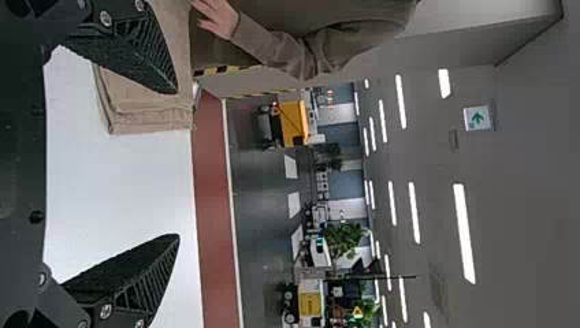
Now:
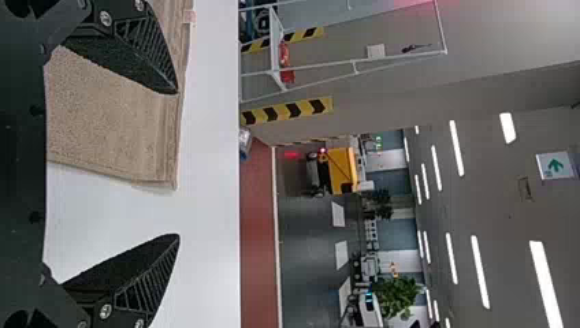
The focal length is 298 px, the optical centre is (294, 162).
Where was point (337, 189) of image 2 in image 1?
[288, 142]
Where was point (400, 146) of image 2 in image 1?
[350, 100]
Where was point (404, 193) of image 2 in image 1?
[353, 145]
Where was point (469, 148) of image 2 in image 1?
[412, 102]
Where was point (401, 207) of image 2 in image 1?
[350, 158]
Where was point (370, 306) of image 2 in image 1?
[320, 249]
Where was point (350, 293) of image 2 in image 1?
[302, 238]
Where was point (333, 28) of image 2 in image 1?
out of view
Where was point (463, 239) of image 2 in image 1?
[402, 186]
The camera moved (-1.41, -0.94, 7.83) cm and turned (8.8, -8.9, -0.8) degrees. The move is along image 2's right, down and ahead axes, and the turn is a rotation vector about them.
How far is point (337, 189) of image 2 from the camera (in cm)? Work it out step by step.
Match in image 1: (288, 142)
Lens distortion: small
Without the rotation = (288, 142) rotated by (-8.8, 8.9, 0.8) degrees = (335, 188)
Parallax in x = 335 - 337 = -2 px, too small to triangulate
Depth by eye: about 475.4 cm
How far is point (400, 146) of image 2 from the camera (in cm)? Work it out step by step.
Match in image 1: (350, 100)
Lens distortion: small
Without the rotation = (350, 100) rotated by (-8.8, 8.9, 0.8) degrees = (399, 146)
Parallax in x = 399 - 400 = -1 px, too small to triangulate
Depth by eye: about 1190.5 cm
